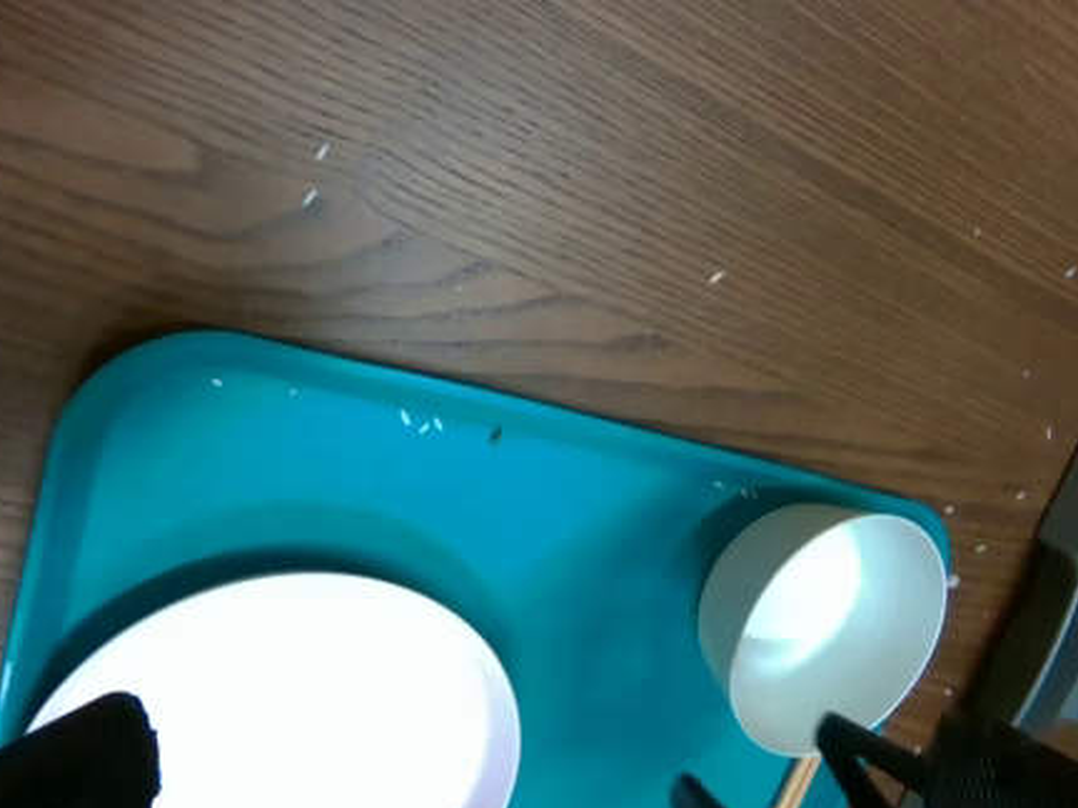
In the picture, would the white bowl at (822, 612) be moved right or left to get to the teal tray at (245, 465)? -> left
Is the white bowl at (822, 612) too wide to be grasped by fingers that can open only to 6 in? (yes/no) -> no
To get the white bowl at (822, 612) onto the teal tray at (245, 465), is the required image direction down or up? -> up
